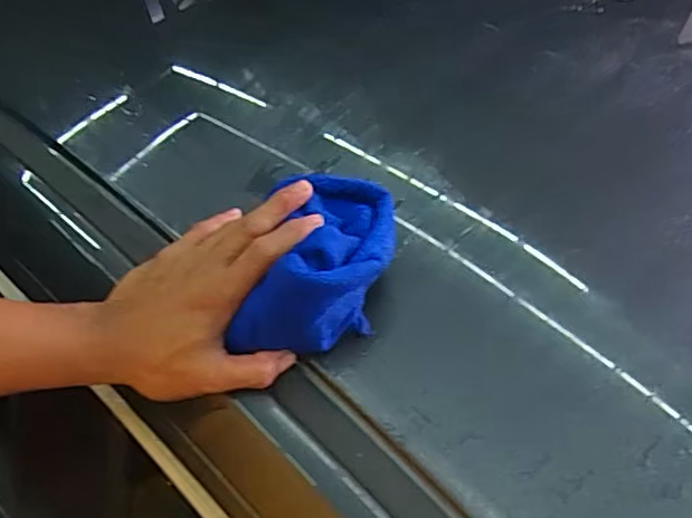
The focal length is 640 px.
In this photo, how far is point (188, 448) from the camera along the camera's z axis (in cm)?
44.8

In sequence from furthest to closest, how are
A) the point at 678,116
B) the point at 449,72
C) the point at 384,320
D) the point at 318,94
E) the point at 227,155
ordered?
the point at 318,94
the point at 449,72
the point at 227,155
the point at 678,116
the point at 384,320

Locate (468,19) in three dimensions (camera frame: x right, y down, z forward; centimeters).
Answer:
(28.9, -56.7, 152.3)

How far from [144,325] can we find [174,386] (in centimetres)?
4.5

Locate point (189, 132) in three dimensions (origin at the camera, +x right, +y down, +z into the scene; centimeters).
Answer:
(-31.5, -25.5, 126.6)

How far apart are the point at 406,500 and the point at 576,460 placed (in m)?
0.11

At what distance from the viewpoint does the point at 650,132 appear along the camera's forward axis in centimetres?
59.3

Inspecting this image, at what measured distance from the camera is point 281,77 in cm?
183.7

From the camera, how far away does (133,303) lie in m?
0.43

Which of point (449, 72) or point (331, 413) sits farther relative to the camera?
point (449, 72)

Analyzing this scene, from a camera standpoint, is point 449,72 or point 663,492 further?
point 449,72

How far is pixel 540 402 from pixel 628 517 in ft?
0.26

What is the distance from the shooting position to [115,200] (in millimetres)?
539

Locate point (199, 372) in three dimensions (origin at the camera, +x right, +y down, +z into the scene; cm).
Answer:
(-9.4, 7.3, 40.5)

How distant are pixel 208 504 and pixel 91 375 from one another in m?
0.12

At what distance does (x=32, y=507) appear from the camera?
0.77 metres

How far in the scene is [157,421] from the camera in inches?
18.19

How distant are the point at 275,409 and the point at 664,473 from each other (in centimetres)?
24.0

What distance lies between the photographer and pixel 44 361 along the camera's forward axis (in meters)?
0.39

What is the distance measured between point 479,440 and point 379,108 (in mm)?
1400

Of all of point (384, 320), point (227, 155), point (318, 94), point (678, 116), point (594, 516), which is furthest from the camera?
point (318, 94)

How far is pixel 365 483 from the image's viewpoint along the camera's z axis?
0.40 m
